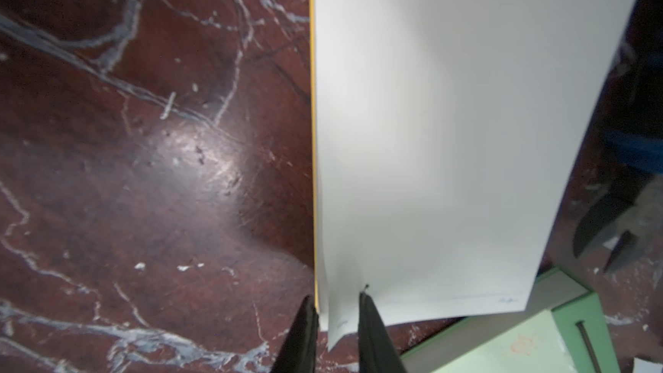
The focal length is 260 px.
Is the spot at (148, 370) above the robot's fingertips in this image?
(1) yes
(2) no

2

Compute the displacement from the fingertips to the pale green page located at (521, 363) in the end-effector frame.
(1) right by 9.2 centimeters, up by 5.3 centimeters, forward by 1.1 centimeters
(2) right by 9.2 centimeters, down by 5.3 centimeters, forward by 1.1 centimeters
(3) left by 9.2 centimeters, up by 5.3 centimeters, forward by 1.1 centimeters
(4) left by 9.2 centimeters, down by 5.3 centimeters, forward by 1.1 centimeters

2

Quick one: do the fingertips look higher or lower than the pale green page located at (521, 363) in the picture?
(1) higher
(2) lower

1

